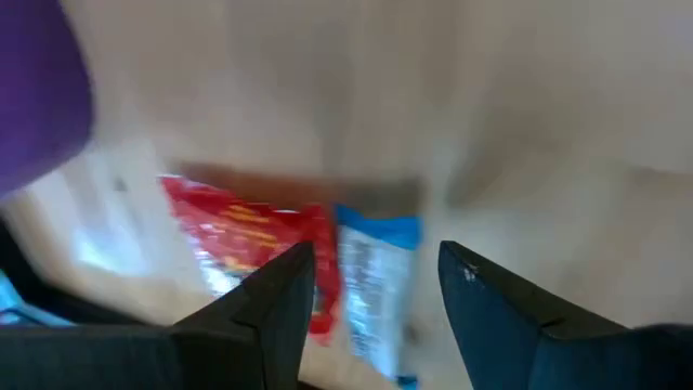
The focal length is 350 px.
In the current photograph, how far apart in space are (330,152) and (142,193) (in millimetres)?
104

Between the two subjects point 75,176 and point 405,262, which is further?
point 75,176

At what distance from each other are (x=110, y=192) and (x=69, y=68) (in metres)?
0.065

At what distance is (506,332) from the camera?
69 millimetres

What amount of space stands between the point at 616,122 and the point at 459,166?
0.133 feet

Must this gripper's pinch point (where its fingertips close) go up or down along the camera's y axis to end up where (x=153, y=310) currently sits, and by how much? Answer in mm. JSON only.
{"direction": "down", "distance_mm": 53}

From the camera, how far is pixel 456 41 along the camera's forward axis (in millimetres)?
91

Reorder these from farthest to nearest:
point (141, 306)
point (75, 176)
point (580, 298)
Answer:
point (141, 306) → point (75, 176) → point (580, 298)

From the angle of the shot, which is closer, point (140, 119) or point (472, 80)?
point (472, 80)

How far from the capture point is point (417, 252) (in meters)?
0.131

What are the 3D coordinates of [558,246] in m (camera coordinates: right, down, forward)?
(0.067, 0.015, 0.111)

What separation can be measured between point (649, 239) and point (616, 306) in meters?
0.028

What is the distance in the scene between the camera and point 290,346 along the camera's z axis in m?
0.076

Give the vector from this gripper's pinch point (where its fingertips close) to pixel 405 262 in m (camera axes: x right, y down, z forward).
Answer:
(0.008, 0.002, 0.005)

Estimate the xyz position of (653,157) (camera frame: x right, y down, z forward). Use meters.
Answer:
(0.079, -0.010, 0.090)

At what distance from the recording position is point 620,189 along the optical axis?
9.6 centimetres

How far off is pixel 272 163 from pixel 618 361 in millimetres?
112

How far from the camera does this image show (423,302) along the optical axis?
0.471ft

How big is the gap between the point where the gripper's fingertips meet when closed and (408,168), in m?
0.031

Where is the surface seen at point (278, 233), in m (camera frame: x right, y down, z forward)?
(-0.026, 0.013, 0.132)

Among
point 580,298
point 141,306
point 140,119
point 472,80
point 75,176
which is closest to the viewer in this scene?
point 472,80

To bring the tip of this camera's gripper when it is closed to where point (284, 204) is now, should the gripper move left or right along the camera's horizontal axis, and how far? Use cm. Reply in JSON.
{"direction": "left", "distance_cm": 3.6}

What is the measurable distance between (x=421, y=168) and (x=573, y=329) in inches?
2.56

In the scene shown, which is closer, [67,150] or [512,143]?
[512,143]

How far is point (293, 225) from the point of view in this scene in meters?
0.129

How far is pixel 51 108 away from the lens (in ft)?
0.415

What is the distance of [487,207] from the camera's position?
0.112 meters
